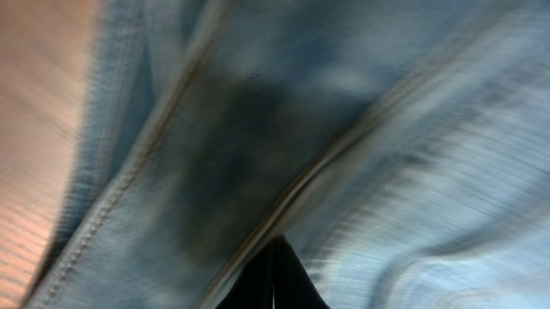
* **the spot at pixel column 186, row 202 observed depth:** 11.2 cm
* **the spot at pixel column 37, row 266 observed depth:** 13.6 cm
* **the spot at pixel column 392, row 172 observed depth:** 10.7 cm
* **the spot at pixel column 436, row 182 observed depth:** 10.9 cm
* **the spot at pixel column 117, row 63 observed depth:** 8.3 cm
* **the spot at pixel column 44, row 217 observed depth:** 11.8 cm
